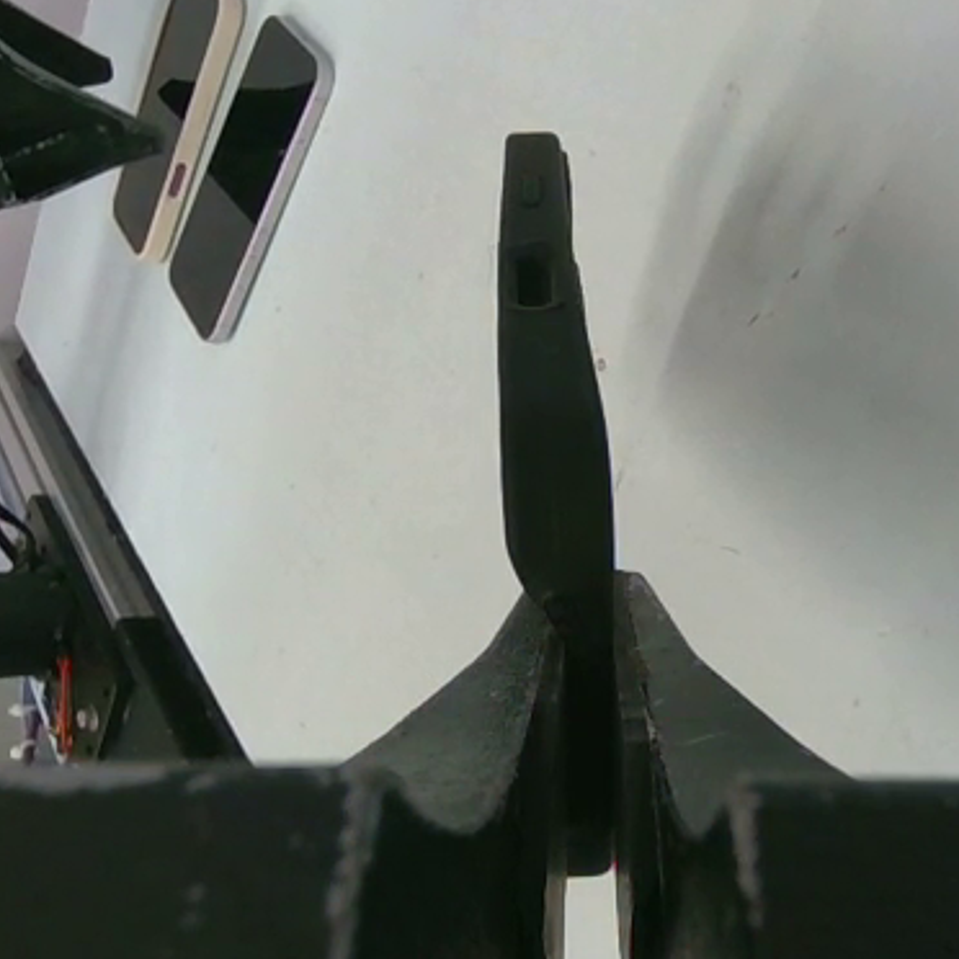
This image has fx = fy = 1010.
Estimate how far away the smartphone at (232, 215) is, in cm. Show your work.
True size ≈ 14.8 cm
Edge pixels: (191, 319), (304, 37)
Apparent size = √((304 - 191)² + (319 - 37)²) = 304 px
Depth = focal length · true size / apparent size = 1010 · 14.8 / 304 = 49.2 cm
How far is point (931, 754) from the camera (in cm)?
22.5
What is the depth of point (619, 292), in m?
0.303
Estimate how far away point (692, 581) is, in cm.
27.7
